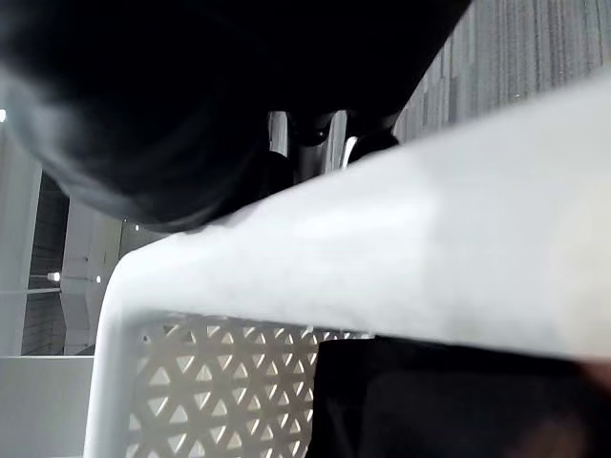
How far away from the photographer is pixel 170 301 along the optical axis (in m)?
0.106

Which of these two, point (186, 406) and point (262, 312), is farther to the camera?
point (186, 406)

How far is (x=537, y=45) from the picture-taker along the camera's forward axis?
703 mm

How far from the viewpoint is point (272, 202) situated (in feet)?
0.235

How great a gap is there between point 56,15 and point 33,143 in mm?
27

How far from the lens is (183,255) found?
94mm

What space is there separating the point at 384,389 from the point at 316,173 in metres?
0.085

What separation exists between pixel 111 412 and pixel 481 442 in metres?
0.128

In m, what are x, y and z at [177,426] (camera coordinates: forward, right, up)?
(0.132, -0.056, -0.084)

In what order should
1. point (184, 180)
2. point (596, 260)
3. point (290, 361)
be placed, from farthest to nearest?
point (290, 361) → point (184, 180) → point (596, 260)

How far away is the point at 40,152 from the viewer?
5.3cm

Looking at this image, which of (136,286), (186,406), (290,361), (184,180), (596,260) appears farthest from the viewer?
(290,361)

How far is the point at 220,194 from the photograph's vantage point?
0.071 meters

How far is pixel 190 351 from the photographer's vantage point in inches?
5.33

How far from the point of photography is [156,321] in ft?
0.397

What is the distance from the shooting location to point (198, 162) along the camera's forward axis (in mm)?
61

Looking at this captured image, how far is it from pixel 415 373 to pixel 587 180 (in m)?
0.076

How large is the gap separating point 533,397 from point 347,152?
0.080m

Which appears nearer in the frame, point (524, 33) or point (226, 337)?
point (226, 337)

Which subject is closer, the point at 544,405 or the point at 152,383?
the point at 544,405

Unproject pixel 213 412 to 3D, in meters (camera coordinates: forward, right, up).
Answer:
(0.145, -0.042, -0.085)

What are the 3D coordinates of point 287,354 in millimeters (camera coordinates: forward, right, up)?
(175, -6, -68)

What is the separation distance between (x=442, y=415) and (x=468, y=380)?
0.015 metres
